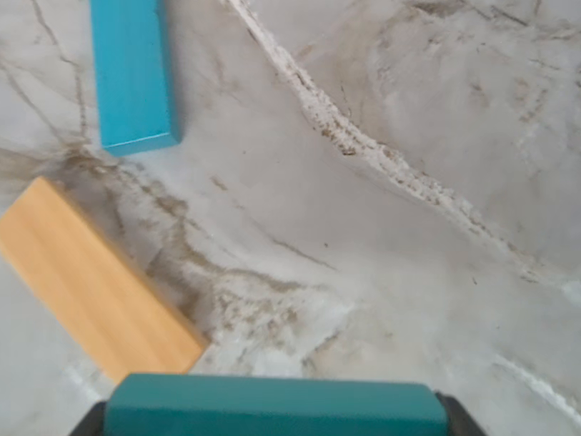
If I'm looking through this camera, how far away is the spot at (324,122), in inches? Approximately 7.8 inches.
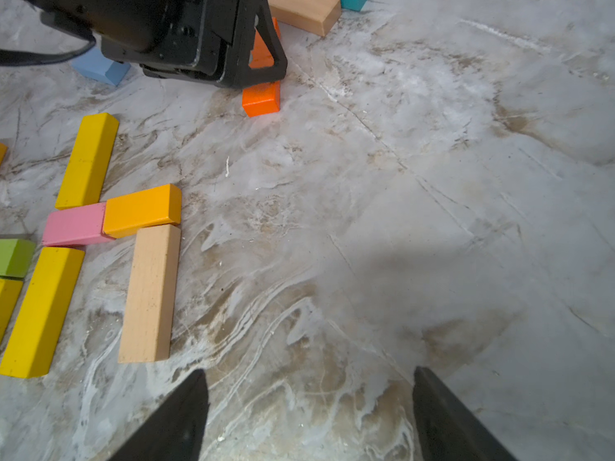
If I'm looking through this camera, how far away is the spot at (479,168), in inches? Approximately 7.3 inches.
